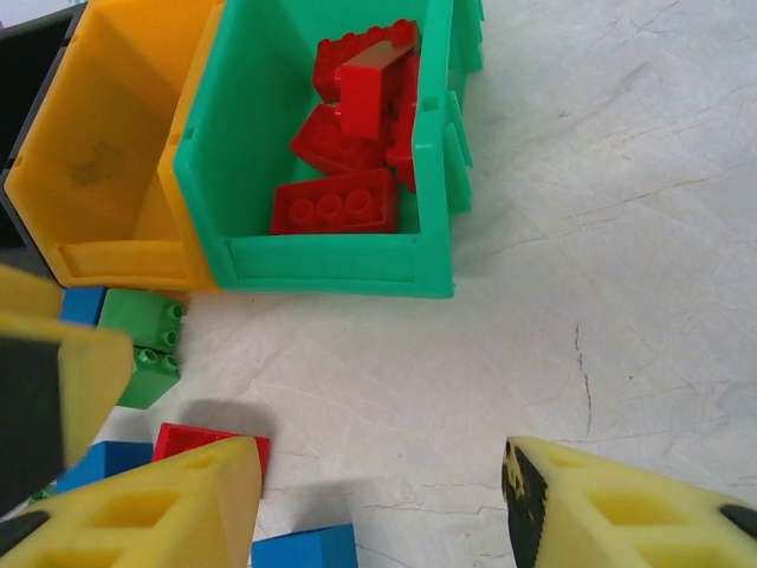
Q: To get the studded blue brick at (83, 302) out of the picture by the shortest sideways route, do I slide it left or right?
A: left
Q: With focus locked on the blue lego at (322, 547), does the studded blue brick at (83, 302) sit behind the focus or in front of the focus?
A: behind the focus
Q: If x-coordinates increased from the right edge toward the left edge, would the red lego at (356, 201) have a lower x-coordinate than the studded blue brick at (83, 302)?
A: yes
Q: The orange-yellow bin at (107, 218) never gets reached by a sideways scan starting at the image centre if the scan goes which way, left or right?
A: right
